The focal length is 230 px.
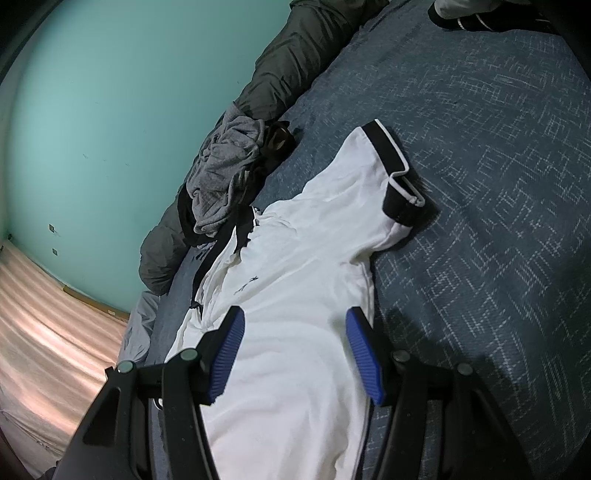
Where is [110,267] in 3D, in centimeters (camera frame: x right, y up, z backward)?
(-144.1, -11.7, -134.4)

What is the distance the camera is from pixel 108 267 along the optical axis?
1339 millimetres

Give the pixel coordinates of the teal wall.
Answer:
(111,110)

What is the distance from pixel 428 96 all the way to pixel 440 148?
81 millimetres

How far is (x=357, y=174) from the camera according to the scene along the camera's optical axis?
0.630ft

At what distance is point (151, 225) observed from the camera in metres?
1.188

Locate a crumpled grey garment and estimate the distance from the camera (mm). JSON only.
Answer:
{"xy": [225, 170], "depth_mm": 550}

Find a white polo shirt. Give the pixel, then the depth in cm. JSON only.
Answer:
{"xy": [296, 280], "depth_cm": 21.0}

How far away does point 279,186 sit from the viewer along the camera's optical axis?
15.03 inches

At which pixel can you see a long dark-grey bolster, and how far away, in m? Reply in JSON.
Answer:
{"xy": [288, 63], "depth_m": 0.553}

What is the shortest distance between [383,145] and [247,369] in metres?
0.246

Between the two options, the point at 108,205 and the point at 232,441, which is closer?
the point at 232,441

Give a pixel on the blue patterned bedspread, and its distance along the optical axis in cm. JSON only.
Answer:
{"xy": [479, 185], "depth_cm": 10.1}

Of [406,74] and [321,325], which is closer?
[321,325]

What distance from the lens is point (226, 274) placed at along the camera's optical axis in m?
0.364

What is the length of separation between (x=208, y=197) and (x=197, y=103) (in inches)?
25.55

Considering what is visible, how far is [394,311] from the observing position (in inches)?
4.89

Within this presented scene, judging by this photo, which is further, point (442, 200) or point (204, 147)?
point (204, 147)

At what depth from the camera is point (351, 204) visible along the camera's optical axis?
18.8 centimetres

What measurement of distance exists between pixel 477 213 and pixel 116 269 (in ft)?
6.407

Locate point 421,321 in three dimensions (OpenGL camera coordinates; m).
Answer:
(0.069, -0.037, -0.107)

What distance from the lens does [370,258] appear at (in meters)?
0.157
